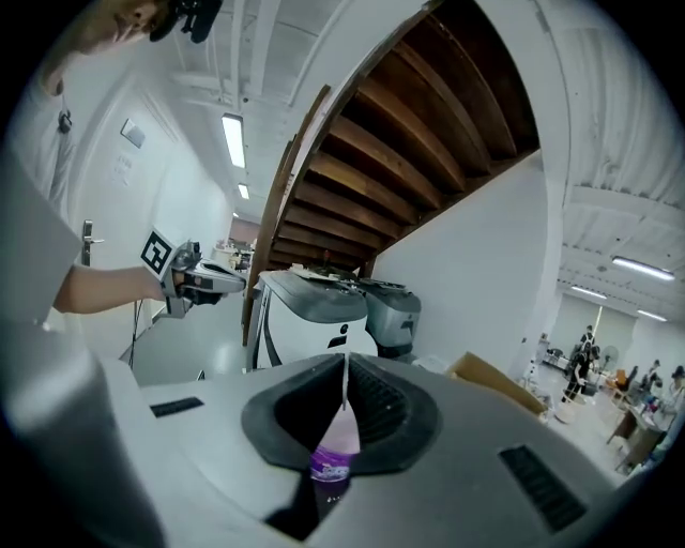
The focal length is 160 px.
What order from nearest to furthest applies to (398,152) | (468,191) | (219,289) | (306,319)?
(219,289) < (306,319) < (398,152) < (468,191)

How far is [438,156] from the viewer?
2.852 feet

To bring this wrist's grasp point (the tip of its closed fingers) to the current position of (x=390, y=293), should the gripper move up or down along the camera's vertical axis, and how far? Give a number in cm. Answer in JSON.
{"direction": "down", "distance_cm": 9.5}

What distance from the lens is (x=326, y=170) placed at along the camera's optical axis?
38.69 inches

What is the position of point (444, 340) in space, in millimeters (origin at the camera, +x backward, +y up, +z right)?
(-1184, -564, 826)

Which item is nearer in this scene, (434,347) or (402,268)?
(434,347)

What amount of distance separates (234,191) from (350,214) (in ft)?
11.212

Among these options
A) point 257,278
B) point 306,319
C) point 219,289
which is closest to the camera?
point 219,289

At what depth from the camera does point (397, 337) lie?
116.5 centimetres

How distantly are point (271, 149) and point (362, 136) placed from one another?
189.3 cm

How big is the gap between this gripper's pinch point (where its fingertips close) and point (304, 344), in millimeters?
617

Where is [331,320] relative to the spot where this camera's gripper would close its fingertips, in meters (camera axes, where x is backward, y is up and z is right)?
(-0.581, -0.150, -0.060)

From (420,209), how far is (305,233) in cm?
120.6

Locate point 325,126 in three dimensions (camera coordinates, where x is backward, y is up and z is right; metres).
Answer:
(-0.692, 0.797, -0.112)

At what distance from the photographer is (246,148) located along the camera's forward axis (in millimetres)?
1879

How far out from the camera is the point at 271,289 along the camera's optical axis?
29.43 inches

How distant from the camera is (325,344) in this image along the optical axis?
2.266ft

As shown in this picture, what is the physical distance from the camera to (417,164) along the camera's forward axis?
1013 mm

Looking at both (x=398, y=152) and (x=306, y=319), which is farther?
(x=398, y=152)

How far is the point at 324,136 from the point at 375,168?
0.424m

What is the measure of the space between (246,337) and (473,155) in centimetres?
269.2

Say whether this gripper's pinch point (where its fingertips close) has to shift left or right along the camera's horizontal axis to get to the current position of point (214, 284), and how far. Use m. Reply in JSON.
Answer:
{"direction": "left", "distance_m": 0.218}

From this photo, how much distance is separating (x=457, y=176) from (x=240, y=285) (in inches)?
60.49

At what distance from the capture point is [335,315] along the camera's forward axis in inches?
27.57

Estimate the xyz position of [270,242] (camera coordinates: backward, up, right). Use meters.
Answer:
(-1.544, 0.323, -0.780)

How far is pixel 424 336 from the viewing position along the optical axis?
133.7 centimetres
